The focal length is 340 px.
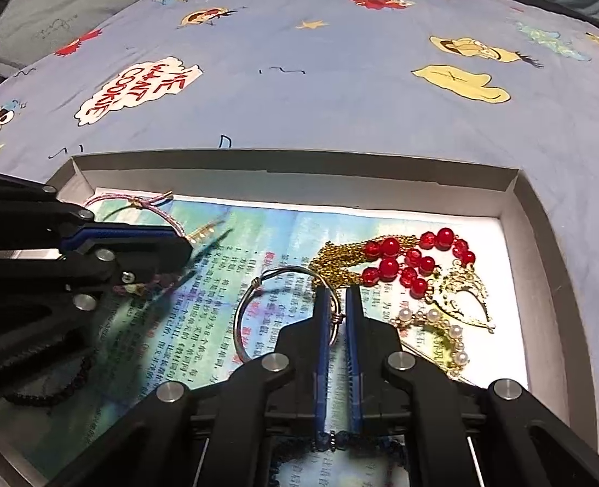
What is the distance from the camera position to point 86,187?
21.9 centimetres

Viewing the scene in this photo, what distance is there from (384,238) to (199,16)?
0.617 metres

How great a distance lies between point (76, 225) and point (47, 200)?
0.024 meters

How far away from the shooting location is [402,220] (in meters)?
0.168

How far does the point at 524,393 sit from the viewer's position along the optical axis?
61 mm

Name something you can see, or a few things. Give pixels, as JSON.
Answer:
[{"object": "silver bangle", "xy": [280, 310]}]

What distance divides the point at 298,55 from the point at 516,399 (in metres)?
0.383

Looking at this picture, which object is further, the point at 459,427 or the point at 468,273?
the point at 468,273

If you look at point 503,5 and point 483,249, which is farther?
point 503,5

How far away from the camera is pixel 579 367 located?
0.260 feet

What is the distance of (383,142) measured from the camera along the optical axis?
0.221 meters

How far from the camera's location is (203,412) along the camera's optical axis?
0.235 ft

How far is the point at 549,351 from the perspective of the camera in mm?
98

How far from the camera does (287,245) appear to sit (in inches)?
6.72

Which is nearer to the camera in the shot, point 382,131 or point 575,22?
point 382,131

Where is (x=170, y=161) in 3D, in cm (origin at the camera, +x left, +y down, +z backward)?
(7.9, -4.8, -18.8)

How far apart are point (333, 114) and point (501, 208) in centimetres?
15.1

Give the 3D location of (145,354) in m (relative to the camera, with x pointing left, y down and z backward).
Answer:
(0.072, 0.052, -0.139)
